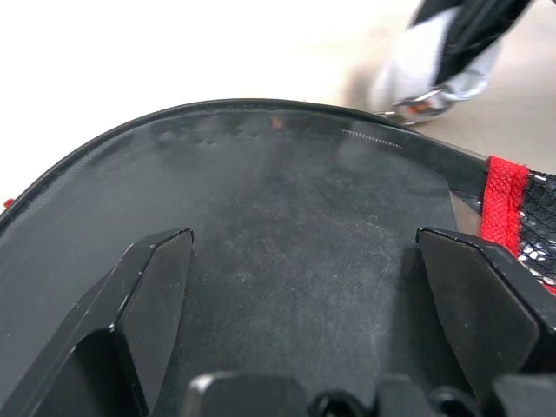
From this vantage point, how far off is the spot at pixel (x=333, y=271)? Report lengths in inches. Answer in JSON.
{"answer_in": 4.1}
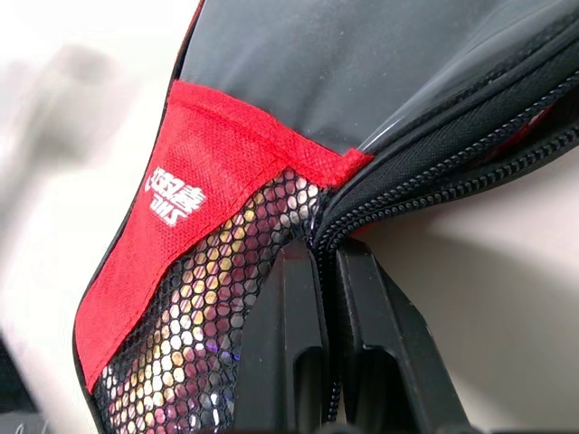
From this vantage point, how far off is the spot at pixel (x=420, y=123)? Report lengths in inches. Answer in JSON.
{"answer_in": 2.8}
